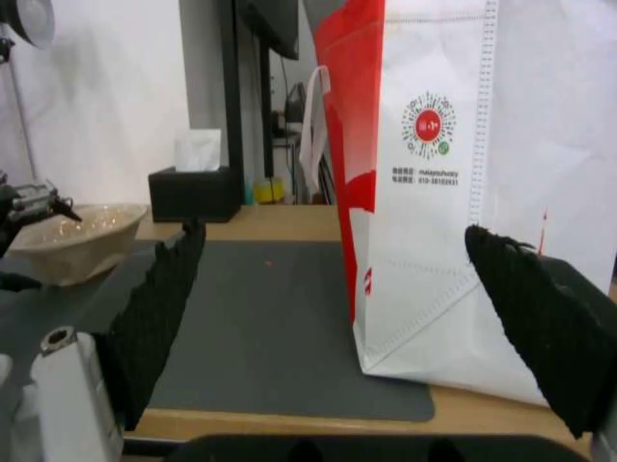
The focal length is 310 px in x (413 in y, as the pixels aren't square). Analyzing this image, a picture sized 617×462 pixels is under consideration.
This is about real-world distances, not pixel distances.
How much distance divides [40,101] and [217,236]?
713mm

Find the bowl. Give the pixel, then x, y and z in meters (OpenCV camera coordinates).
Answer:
(77, 246), at (-0.357, 0.018, 0.475)

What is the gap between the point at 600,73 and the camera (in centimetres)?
23.7

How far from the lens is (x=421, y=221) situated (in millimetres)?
294

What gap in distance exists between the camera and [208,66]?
1021 mm

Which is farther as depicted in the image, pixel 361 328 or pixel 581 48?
pixel 361 328

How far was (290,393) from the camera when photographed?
0.33 metres

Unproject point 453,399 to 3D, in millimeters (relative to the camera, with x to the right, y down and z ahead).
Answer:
(146, 128, 315)

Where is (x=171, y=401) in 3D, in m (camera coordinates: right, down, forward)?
(-0.143, 0.132, 0.321)

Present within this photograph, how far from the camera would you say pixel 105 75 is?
2.980ft

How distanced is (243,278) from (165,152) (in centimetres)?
57.0

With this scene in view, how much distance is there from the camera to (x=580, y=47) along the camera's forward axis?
23.9 centimetres

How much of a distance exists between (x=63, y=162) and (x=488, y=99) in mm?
1170

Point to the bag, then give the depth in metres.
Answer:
(437,193), 0.286 metres

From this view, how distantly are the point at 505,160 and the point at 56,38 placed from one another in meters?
1.16

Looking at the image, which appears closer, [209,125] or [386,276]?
[386,276]

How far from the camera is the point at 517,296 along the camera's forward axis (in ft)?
0.32

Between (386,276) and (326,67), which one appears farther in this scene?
(326,67)

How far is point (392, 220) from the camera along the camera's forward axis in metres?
0.30
